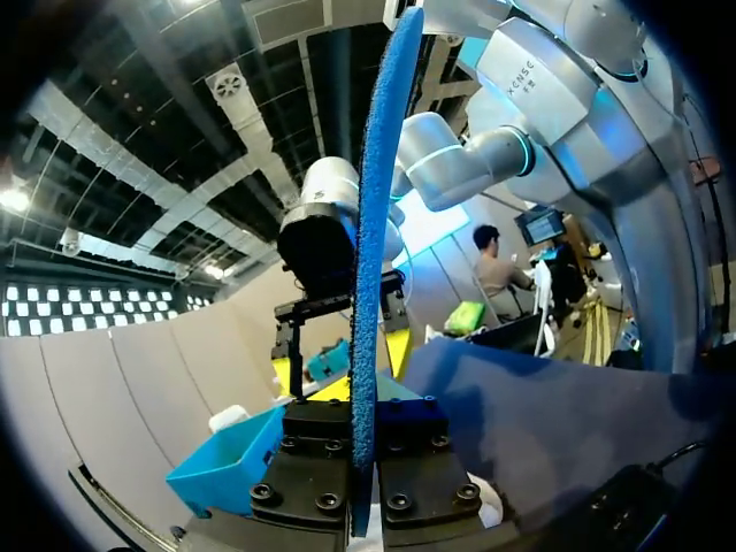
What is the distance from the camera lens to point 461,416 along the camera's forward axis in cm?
41.1

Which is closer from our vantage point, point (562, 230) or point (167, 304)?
point (562, 230)

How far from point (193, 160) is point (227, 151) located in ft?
2.352

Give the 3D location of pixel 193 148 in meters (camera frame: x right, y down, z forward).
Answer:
(-3.218, -2.484, 3.187)

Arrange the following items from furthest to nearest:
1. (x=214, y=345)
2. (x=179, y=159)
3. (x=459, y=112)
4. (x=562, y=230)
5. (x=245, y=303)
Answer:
(x=459, y=112)
(x=179, y=159)
(x=245, y=303)
(x=214, y=345)
(x=562, y=230)

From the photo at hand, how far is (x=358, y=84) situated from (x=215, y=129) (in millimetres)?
2778

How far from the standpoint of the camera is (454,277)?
2.178 m

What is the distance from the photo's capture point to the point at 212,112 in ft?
8.950

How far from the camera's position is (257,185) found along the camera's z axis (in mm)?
5039

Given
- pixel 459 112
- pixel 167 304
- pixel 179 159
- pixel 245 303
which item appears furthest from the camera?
pixel 167 304

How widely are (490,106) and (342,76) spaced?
4180mm

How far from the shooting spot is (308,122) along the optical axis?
13.470 feet

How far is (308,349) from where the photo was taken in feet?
7.813

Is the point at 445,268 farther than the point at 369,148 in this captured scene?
Yes

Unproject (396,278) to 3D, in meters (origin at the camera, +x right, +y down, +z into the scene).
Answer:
(0.028, -0.003, 0.222)

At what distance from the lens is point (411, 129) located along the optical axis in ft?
1.226

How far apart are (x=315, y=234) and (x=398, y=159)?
303 millimetres

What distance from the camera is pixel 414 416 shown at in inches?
2.82

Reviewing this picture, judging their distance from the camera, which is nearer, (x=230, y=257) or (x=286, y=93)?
(x=286, y=93)

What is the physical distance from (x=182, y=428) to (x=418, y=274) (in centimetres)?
271.5

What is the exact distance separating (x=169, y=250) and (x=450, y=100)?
8320mm

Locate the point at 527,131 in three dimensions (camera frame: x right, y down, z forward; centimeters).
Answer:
(32.6, -30.3, 34.0)

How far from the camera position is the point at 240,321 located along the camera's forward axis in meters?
2.486
